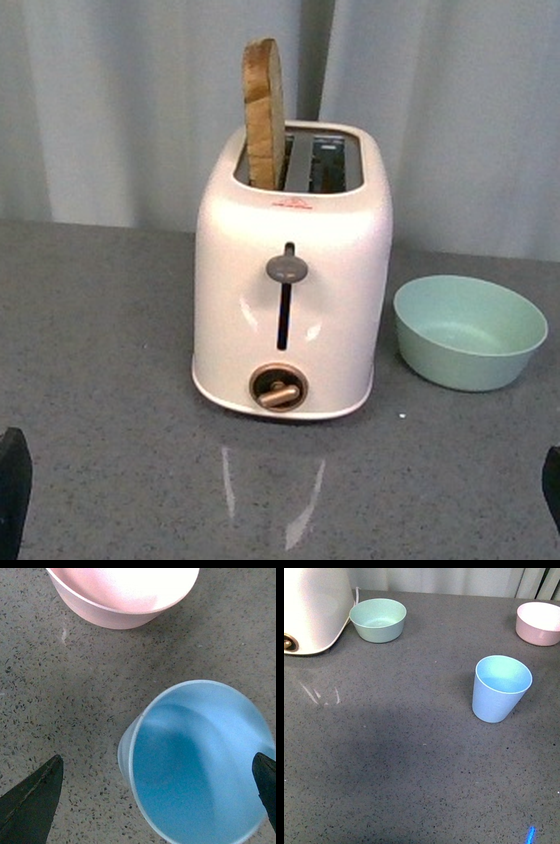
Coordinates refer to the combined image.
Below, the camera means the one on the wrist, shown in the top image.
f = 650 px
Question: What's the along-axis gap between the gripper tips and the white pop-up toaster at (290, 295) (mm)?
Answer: 267 mm

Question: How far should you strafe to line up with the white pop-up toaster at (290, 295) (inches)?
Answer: 1.2 in to the right

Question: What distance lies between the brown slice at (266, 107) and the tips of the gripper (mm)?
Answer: 355 mm

